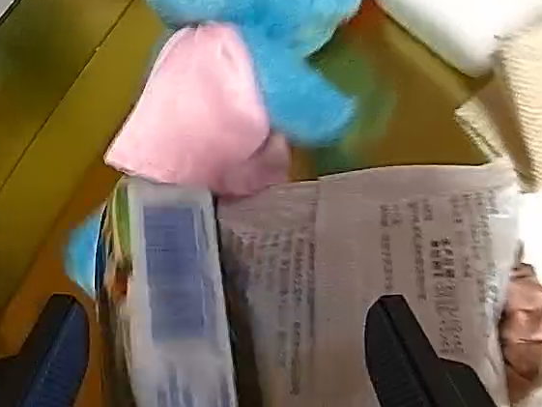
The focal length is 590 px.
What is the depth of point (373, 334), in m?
0.11
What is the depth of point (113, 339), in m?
0.14
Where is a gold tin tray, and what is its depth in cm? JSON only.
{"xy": [8, 91], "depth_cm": 24.1}
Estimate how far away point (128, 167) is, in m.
0.19
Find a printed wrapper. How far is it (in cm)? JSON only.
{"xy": [339, 326], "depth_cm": 13.0}
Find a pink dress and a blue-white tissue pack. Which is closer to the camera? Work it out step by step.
Pink dress: at (204, 113), depth ≈ 19.1 cm
Blue-white tissue pack: at (182, 333), depth ≈ 13.1 cm
Comparison: 13.1 < 19.1
Answer: blue-white tissue pack
